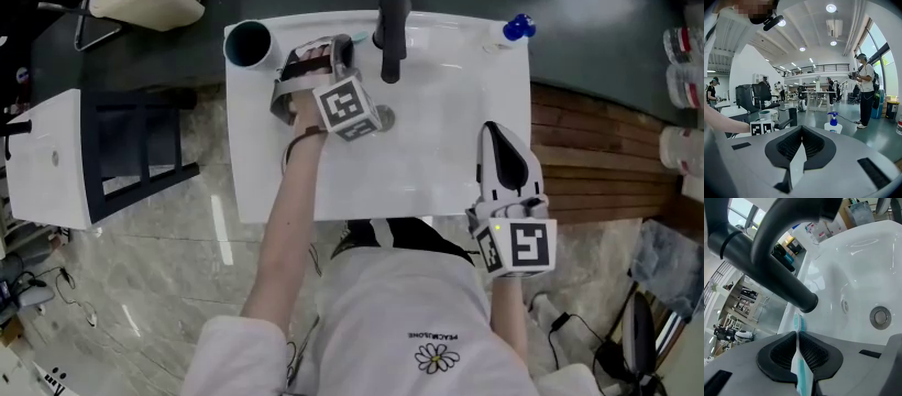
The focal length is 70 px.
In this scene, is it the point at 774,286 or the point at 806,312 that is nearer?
the point at 774,286

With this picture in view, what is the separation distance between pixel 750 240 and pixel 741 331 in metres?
1.870

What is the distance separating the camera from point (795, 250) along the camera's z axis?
221.0cm

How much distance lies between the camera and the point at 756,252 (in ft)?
0.196

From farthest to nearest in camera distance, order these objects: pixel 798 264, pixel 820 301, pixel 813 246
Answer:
pixel 798 264 → pixel 813 246 → pixel 820 301

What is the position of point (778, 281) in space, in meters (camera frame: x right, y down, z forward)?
(-0.033, -0.020, 0.086)

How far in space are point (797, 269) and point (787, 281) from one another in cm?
170.3

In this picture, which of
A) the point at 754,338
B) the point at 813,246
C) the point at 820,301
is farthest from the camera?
the point at 754,338

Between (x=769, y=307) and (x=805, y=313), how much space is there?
1561 millimetres

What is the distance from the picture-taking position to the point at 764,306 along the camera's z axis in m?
1.684

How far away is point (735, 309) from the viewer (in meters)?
1.074

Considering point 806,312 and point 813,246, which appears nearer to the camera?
point 806,312

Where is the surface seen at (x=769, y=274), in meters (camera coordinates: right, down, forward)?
(-0.042, -0.028, 0.077)

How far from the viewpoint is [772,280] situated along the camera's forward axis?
8.3cm

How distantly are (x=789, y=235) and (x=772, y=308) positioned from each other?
268.4cm

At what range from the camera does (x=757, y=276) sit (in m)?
0.075

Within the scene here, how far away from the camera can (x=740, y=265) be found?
2.37 inches

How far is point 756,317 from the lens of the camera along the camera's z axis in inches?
63.30

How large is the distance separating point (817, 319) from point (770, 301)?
1.689 metres

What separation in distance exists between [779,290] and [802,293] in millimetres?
36

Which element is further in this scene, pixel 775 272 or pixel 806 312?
pixel 806 312

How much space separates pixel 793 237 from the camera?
76.84 inches

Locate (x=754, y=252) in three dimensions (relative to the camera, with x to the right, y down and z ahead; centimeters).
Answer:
(-5.5, -5.2, 5.9)
